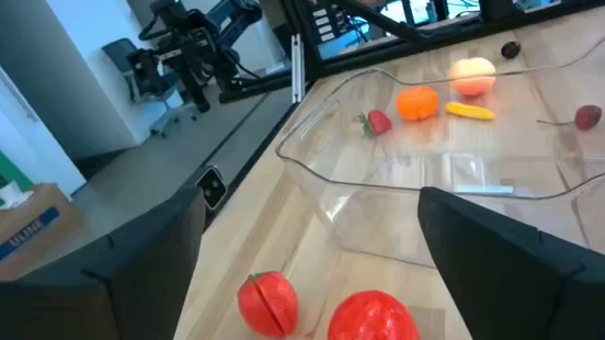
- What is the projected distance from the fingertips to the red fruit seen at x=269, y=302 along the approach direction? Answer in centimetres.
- 10.5 cm
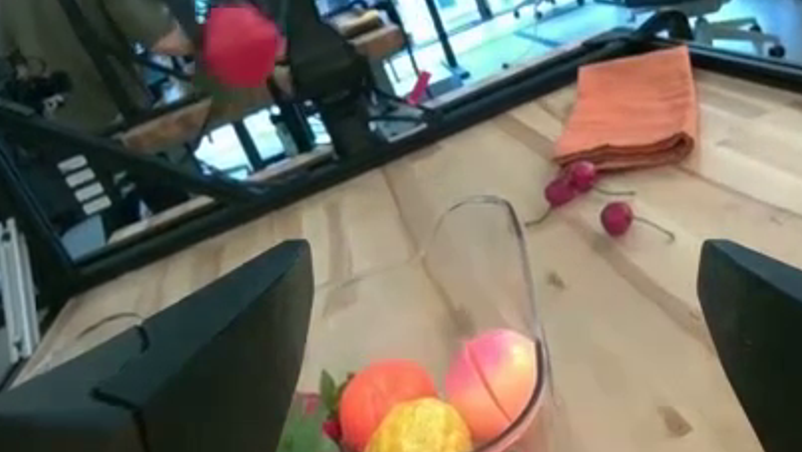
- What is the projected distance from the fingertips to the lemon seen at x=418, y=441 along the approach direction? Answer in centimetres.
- 11.6 cm
